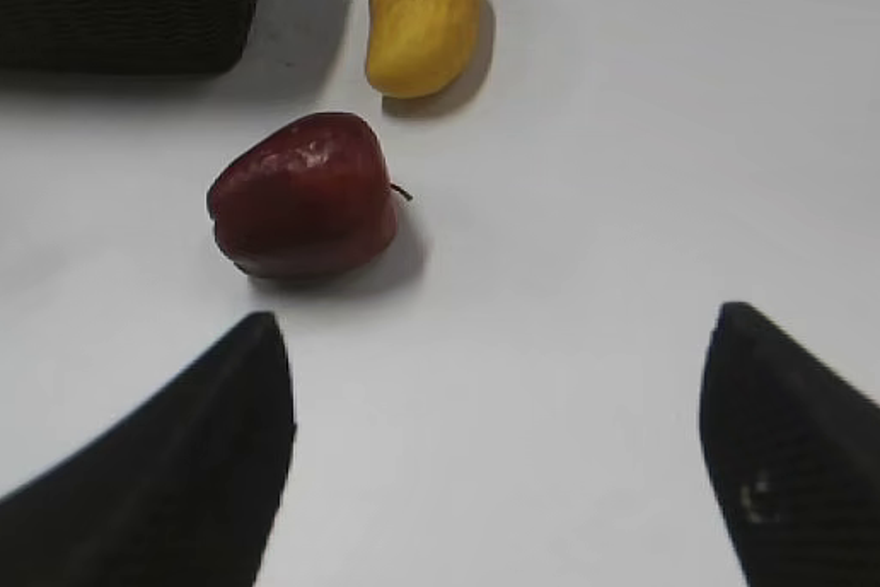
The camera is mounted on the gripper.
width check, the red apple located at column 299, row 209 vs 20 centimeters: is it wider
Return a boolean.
false
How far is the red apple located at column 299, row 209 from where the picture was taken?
Looks like 34.8 centimeters.
